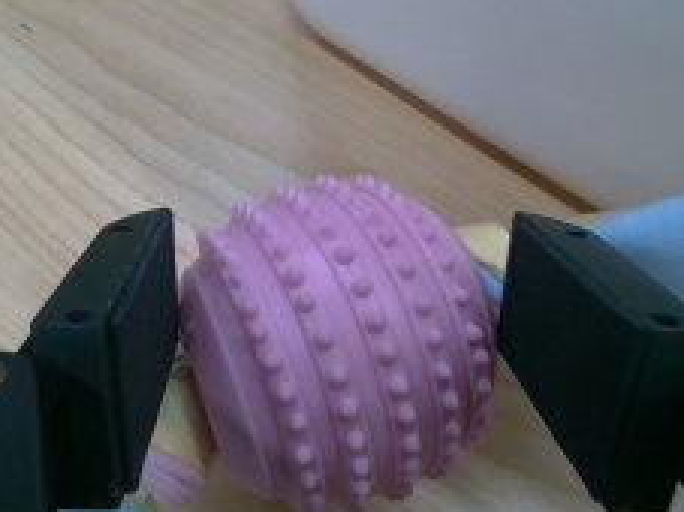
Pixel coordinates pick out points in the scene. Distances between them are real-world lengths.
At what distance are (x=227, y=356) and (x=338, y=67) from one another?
14.7 cm

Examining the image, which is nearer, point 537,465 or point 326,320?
point 326,320

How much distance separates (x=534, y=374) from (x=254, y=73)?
155 millimetres

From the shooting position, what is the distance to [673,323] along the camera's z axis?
0.076 meters

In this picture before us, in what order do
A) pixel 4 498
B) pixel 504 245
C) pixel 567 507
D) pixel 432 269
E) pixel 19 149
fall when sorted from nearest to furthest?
pixel 4 498 → pixel 432 269 → pixel 504 245 → pixel 567 507 → pixel 19 149

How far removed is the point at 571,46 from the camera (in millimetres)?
148

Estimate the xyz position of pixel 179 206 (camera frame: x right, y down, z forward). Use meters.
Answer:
(-0.049, -0.015, 0.191)

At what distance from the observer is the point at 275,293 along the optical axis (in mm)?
94

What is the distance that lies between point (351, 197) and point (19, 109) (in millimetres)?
146

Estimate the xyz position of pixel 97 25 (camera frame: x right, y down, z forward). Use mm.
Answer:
(-89, -84, 228)

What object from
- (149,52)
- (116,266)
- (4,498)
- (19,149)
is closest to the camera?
(4,498)

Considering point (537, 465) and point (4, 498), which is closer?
point (4, 498)

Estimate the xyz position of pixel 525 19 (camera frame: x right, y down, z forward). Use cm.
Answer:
(4.1, -5.4, 15.1)

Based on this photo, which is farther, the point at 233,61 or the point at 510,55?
the point at 233,61

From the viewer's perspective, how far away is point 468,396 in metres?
0.101

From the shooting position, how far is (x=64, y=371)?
0.230 feet

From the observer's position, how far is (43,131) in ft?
0.671

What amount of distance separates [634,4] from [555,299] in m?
0.074

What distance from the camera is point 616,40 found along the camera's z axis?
0.139m

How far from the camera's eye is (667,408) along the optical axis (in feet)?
0.253

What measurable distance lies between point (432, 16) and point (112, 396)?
0.135m

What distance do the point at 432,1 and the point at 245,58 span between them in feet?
0.253

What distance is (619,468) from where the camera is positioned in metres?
0.080
